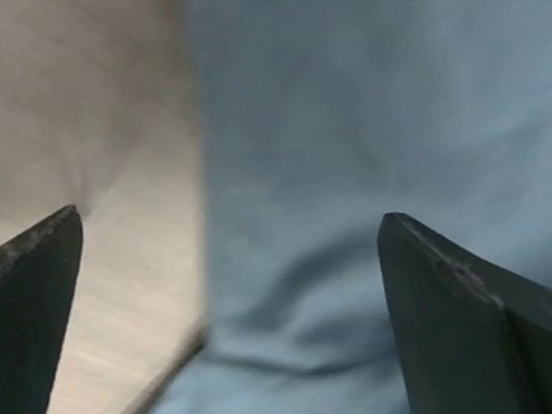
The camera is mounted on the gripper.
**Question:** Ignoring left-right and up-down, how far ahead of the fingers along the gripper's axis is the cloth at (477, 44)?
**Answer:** About 3.4 cm along the axis.

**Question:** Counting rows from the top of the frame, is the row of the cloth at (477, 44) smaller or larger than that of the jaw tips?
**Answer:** The row number is smaller for the cloth at (477, 44).

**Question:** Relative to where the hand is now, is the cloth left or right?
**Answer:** Right.

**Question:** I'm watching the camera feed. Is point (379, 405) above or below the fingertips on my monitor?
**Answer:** Point (379, 405) appears below the fingertips in the 2D image.

